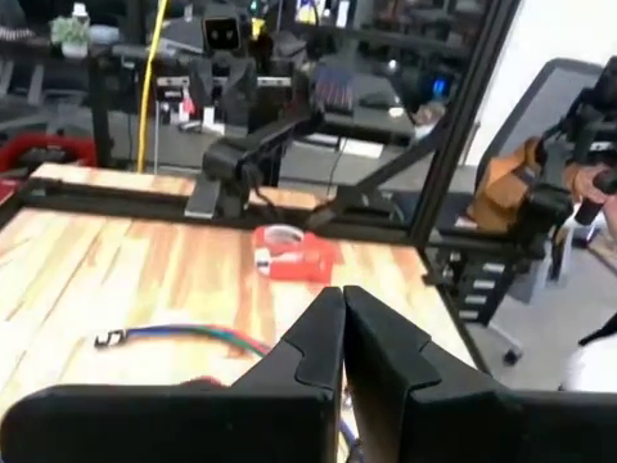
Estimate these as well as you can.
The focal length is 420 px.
Input: Depth to the surface at (x=193, y=268), please. (Unit: centimeters)
Output: 66 centimeters
Input: What's the distance from my viewpoint to the surface at (x=17, y=387), in centimeters?
Output: 44 centimeters
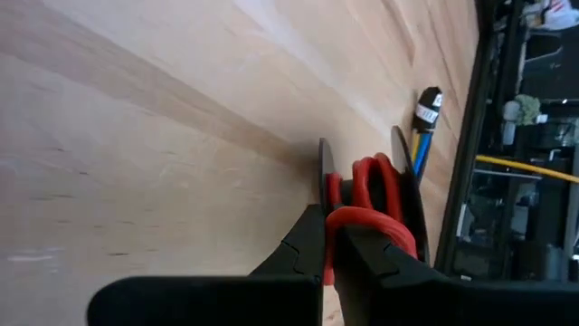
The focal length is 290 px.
Input: Depth to the surface at (x=349, y=223), please. (Unit: centimeters)
Output: 8 centimeters
Input: What's the distance from my viewpoint to the surface at (x=346, y=281), in centimeters?
Output: 8 centimeters
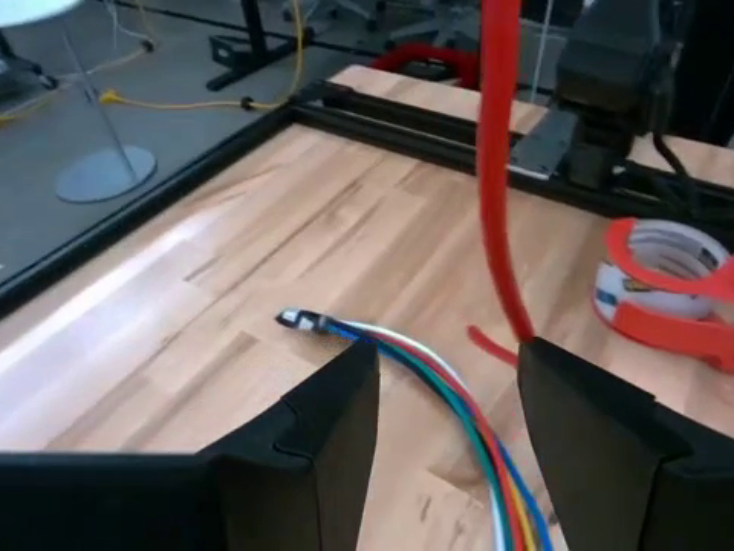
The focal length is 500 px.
Input: Depth to the surface at (x=364, y=225), please. (Unit: centimeters)
Output: 48 centimeters
Input: What's the distance from my viewpoint to the surface at (x=600, y=459), in centimeters?
Output: 7 centimeters
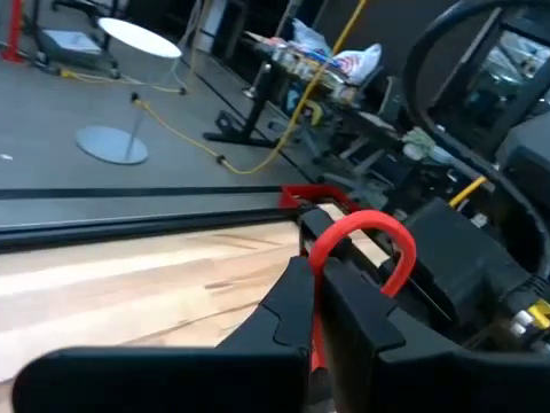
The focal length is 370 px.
Input: Depth to the surface at (x=21, y=174), please. (Unit: centimeters)
Output: 171 centimeters
Input: What's the distance from my viewpoint to the surface at (x=280, y=178), in centimeters?
Output: 300 centimeters
